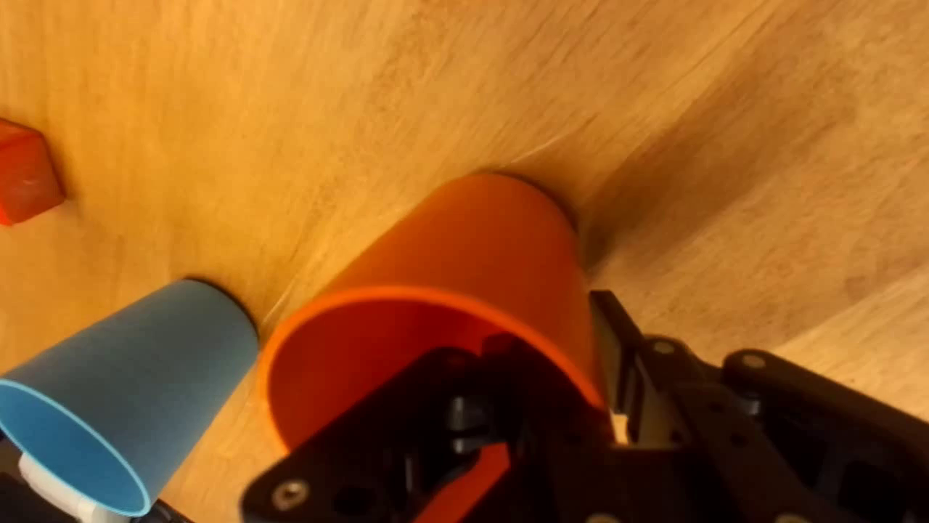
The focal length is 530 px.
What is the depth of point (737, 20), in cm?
12.5
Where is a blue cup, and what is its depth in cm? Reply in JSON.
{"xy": [111, 402], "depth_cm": 19.4}
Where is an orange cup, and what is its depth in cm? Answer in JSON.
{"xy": [469, 274], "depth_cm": 10.7}
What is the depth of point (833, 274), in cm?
14.9
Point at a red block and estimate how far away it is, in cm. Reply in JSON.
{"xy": [30, 191], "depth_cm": 24.2}
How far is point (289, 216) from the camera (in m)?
0.212
